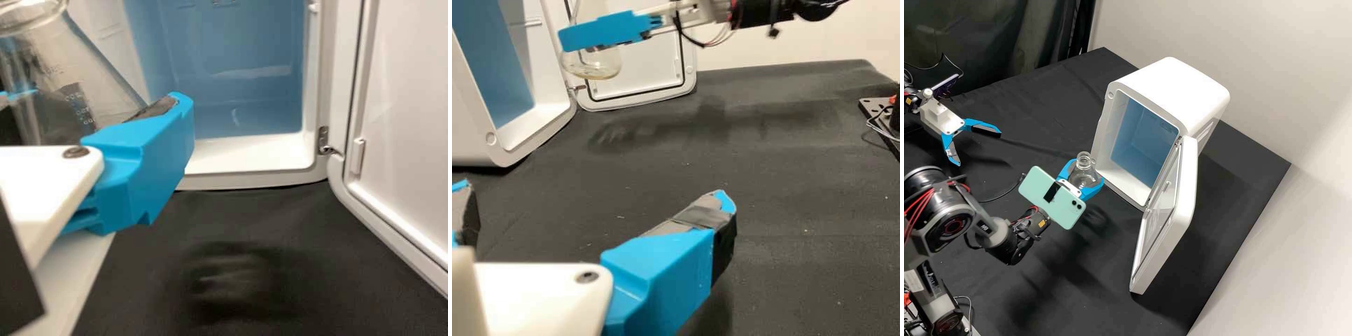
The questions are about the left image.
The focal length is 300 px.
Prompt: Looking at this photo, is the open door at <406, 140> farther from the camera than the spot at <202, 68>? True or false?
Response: false

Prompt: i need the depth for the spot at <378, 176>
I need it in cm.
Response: 26.7 cm

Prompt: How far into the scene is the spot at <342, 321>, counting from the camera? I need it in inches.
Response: 8.9 in

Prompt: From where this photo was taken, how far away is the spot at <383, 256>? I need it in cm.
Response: 26.6 cm

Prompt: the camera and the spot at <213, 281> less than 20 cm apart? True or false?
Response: false

